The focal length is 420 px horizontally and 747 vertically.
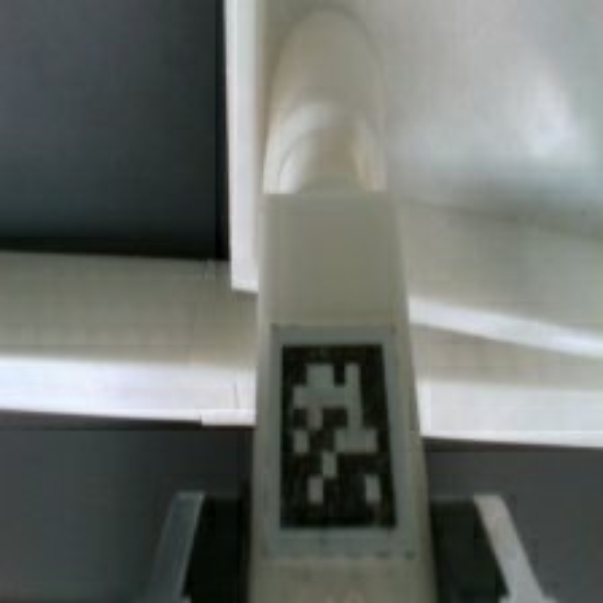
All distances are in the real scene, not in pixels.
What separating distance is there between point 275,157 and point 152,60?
5.6 cm

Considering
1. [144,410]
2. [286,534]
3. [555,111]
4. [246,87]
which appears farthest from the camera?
[144,410]

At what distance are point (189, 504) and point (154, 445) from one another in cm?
16.1

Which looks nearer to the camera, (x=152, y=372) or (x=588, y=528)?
(x=152, y=372)

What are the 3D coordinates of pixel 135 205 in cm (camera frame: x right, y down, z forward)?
(-6.2, -1.9, 15.6)

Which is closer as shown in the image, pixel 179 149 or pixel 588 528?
pixel 179 149

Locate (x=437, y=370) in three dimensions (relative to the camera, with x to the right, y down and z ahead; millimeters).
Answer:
(44, 14, 142)

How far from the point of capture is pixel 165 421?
0.716ft

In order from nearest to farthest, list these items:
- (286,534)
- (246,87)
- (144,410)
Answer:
(286,534), (246,87), (144,410)

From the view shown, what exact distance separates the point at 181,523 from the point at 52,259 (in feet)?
0.394

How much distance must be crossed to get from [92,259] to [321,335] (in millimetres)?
124

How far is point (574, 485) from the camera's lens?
0.224 m

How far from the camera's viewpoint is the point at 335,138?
0.305ft

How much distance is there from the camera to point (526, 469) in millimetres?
220

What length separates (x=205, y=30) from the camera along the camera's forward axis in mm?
126

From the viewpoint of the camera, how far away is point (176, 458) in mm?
232

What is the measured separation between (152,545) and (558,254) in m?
0.253

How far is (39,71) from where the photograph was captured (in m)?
0.134

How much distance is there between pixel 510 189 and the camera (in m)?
0.140

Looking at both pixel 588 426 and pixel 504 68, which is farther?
pixel 588 426

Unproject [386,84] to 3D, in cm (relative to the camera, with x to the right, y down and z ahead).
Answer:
(2.4, -3.6, 12.7)

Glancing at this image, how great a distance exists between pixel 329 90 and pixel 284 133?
0.46 inches

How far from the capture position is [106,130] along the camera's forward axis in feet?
0.467
